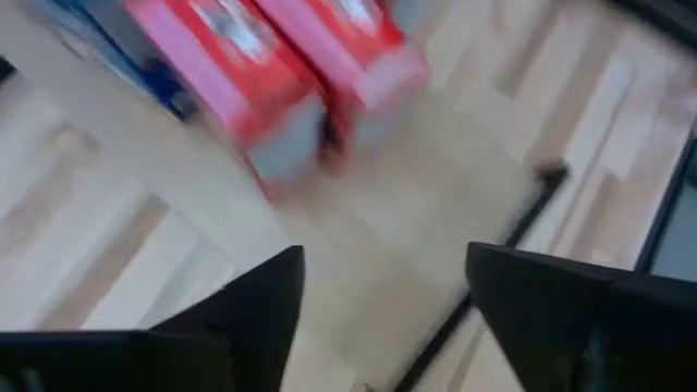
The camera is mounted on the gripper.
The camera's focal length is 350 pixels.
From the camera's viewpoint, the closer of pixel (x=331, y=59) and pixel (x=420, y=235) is pixel (x=331, y=59).
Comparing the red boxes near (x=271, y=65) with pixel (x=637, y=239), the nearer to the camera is the red boxes near (x=271, y=65).
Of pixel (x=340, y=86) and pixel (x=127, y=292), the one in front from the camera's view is pixel (x=340, y=86).
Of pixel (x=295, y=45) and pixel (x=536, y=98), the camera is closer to pixel (x=295, y=45).
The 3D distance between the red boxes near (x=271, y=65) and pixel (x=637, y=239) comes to 21.2 inches.
